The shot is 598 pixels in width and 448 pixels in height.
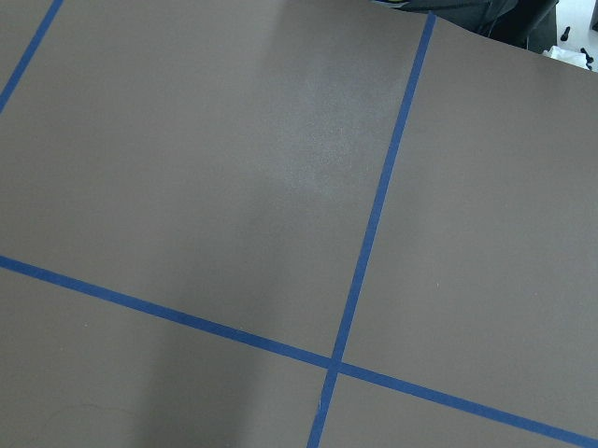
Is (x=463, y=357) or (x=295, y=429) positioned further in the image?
(x=463, y=357)

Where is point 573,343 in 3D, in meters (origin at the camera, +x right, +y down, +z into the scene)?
(0.277, 0.122, 0.434)

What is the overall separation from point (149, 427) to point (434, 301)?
0.955 ft

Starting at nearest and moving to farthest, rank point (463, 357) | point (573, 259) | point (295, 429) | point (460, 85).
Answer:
point (295, 429) < point (463, 357) < point (573, 259) < point (460, 85)

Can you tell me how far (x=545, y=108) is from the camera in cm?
49.2

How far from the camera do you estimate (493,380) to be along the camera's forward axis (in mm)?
419

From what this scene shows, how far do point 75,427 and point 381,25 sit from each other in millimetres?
518

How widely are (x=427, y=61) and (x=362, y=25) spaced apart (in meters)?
0.086

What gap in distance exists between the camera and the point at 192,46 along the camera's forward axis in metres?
0.472

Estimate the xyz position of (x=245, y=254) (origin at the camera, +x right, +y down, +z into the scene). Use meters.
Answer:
(-0.053, 0.032, 0.426)

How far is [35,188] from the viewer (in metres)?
0.423

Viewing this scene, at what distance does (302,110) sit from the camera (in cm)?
46.6

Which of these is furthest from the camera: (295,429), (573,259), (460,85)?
(460,85)

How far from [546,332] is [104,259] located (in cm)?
44.3

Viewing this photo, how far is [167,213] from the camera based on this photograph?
428mm

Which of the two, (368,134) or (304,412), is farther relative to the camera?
(368,134)

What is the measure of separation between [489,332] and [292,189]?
0.798ft

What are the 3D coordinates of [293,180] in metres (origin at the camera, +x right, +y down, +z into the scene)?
(-0.006, -0.043, 0.447)

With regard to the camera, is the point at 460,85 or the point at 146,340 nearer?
the point at 146,340

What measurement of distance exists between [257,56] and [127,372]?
35.0 cm

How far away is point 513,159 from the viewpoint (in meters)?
0.474

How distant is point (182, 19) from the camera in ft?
1.572

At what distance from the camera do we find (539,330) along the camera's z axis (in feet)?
1.423
